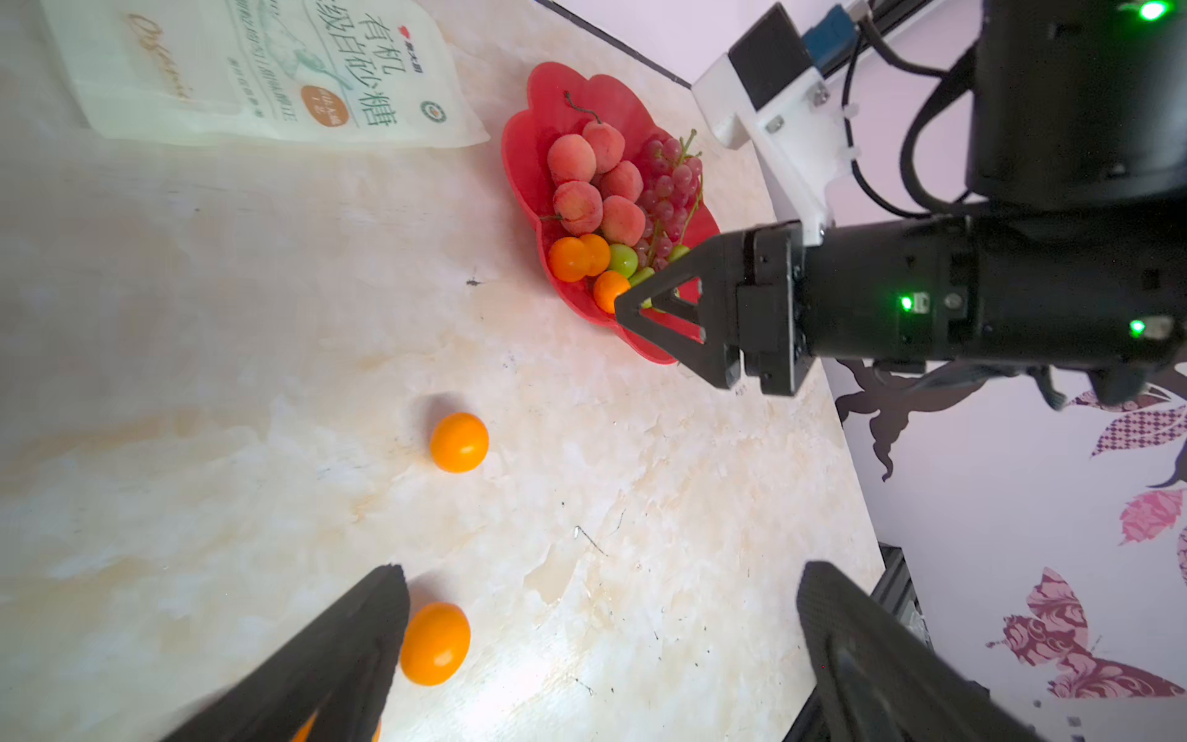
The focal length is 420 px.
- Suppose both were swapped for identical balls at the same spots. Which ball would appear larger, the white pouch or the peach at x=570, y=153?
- the white pouch
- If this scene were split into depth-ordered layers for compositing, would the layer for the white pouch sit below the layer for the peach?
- no
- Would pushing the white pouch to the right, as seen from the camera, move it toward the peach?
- yes
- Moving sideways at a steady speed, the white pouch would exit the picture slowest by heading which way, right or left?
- right
